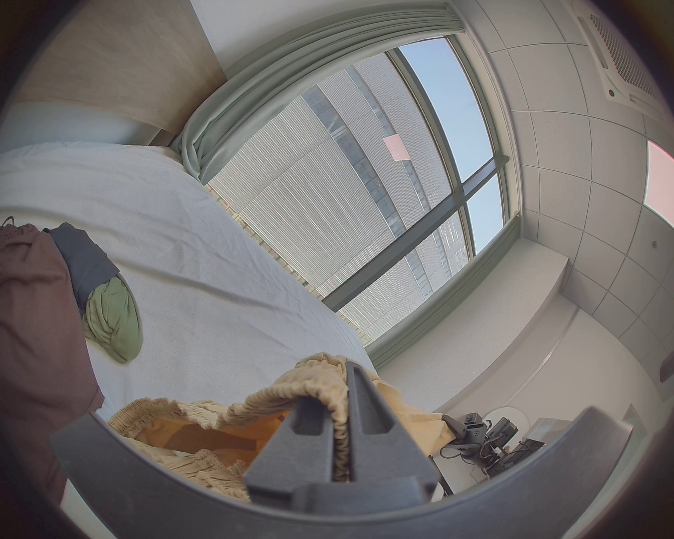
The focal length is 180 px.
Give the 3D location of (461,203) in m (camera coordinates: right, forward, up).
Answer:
(1.190, 1.461, 0.630)

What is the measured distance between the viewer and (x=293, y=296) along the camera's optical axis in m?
1.006

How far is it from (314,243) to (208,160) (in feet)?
2.909

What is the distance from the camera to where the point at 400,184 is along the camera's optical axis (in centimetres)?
135.3

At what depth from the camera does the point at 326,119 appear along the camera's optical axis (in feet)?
3.199

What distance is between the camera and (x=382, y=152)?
1.186m

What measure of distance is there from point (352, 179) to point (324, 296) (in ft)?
3.268

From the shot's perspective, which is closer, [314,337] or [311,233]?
[314,337]

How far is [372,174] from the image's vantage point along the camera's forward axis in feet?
4.103

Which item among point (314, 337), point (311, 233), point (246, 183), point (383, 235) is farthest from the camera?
point (383, 235)

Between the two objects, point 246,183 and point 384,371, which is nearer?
point 246,183

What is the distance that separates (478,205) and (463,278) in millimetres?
838

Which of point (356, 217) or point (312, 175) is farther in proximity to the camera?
point (356, 217)

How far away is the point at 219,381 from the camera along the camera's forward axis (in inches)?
11.63

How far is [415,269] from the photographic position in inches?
66.89

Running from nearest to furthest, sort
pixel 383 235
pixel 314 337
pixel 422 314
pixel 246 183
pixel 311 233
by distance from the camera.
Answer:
pixel 314 337 < pixel 246 183 < pixel 311 233 < pixel 383 235 < pixel 422 314

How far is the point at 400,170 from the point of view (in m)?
1.296

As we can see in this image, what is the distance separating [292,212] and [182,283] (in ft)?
3.100

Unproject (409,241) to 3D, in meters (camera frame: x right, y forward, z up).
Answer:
(0.639, 1.497, 0.245)

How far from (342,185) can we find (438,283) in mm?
1518

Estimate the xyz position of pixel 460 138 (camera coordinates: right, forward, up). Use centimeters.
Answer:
(119.2, 128.6, 125.5)

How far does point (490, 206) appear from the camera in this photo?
171.0 cm

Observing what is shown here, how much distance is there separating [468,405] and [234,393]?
274.8 cm
